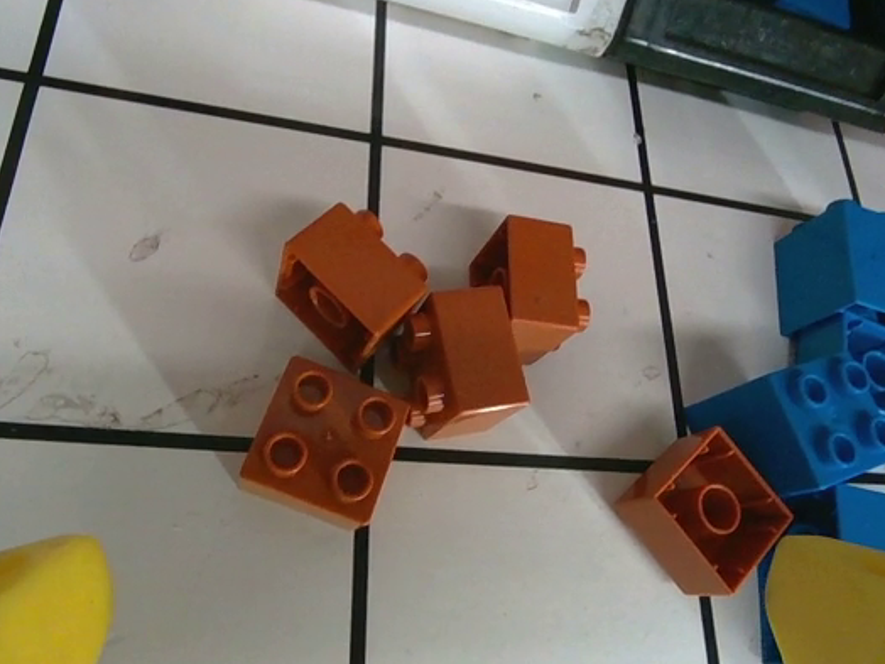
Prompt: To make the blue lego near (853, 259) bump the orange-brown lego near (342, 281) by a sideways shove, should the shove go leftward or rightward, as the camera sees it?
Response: Leftward

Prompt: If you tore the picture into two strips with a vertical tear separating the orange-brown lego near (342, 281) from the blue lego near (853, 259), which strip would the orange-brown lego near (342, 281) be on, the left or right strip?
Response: Left

